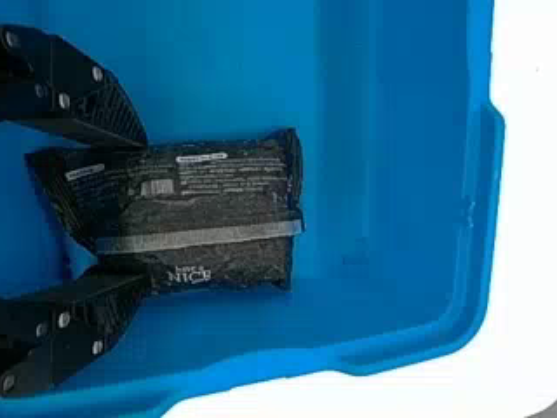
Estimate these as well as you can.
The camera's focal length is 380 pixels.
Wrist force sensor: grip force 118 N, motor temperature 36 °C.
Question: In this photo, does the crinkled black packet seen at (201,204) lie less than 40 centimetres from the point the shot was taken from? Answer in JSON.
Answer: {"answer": true}

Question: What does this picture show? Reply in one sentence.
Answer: A black gripper is positioned around a dark, crinkled packet inside a blue plastic bin.

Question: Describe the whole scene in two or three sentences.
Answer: The camera looks down into a blue plastic container with a bright white surface visible beyond its edges. A dark, shiny packet with pale printing and a light strip across it lies inside. Two black gripper fingers reach in from the left, one near the top of the packet and one near the bottom.

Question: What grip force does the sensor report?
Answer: 118 N

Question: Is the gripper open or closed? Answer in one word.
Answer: Open

